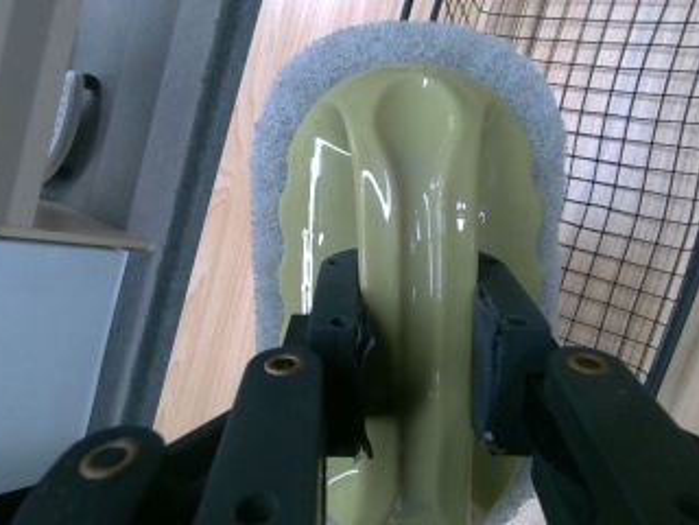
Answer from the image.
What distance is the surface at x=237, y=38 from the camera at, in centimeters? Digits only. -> 130.2
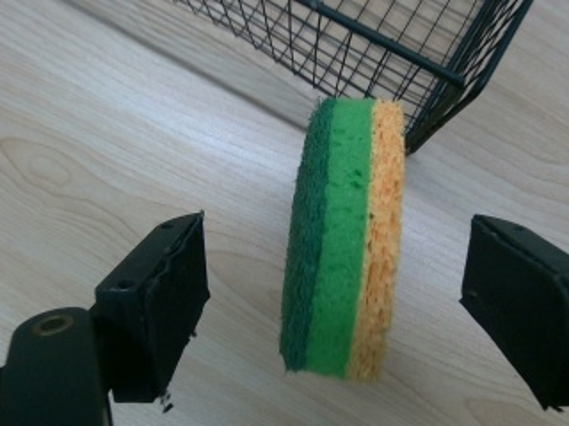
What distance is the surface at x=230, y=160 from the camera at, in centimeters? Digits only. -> 20.4
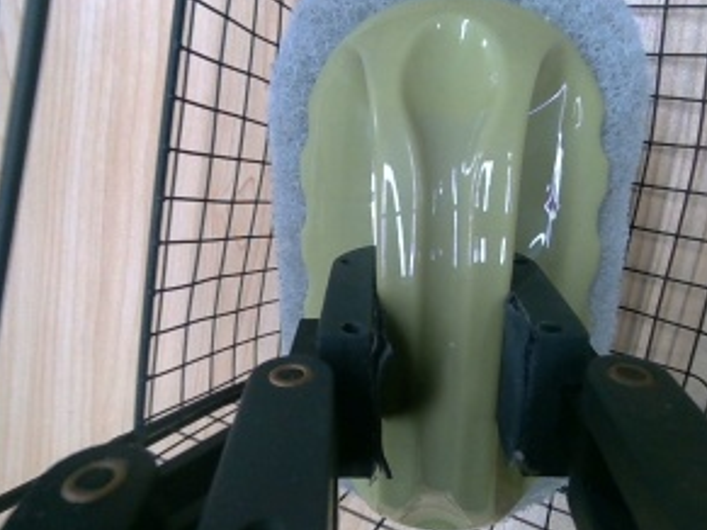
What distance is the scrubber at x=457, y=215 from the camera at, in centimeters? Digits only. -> 8.3
